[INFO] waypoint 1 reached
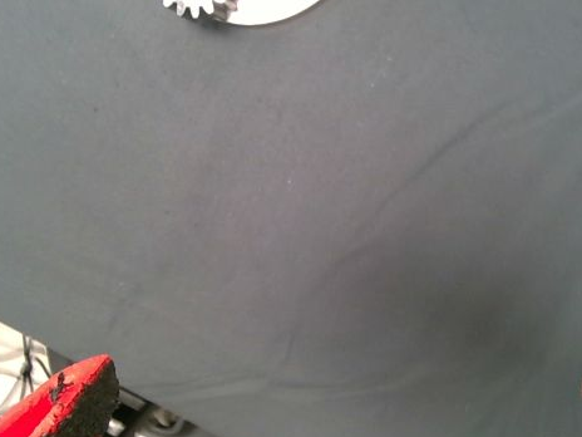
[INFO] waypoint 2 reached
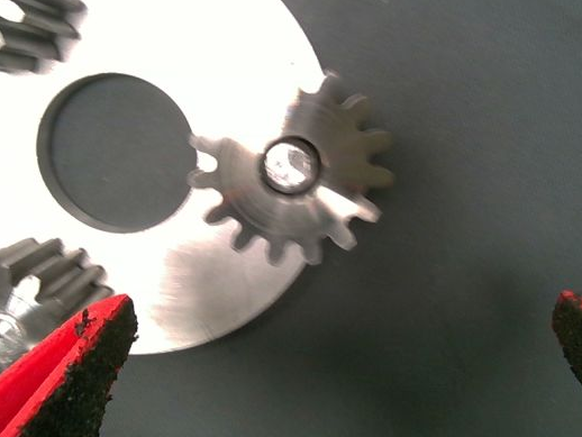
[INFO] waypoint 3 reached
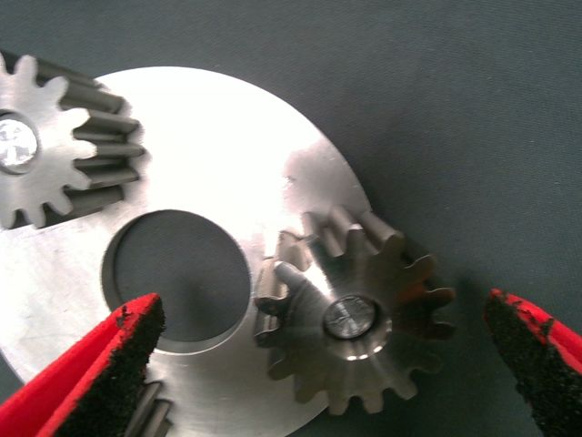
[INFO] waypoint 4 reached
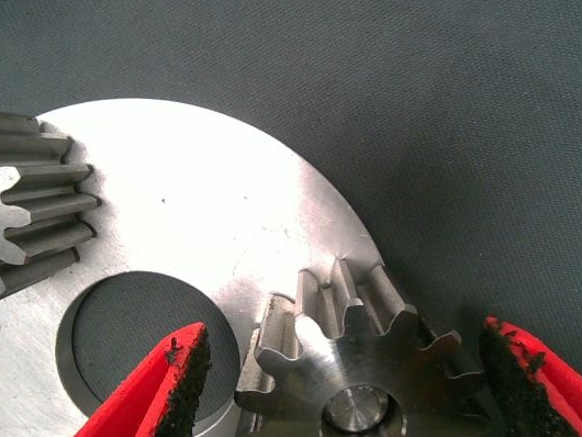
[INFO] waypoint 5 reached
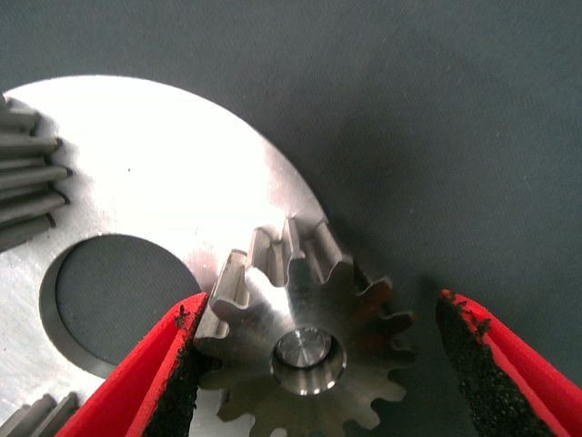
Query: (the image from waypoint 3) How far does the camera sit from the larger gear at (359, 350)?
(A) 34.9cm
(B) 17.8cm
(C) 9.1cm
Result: C
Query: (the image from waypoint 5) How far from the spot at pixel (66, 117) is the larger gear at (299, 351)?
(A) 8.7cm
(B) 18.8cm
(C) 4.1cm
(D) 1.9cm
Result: A
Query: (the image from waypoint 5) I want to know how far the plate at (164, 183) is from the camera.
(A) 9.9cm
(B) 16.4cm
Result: A
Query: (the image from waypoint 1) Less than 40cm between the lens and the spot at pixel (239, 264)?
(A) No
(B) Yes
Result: B
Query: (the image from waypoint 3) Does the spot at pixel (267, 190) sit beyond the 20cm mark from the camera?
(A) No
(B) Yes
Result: A
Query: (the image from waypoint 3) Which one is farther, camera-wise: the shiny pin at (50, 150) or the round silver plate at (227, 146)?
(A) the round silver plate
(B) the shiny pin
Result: A
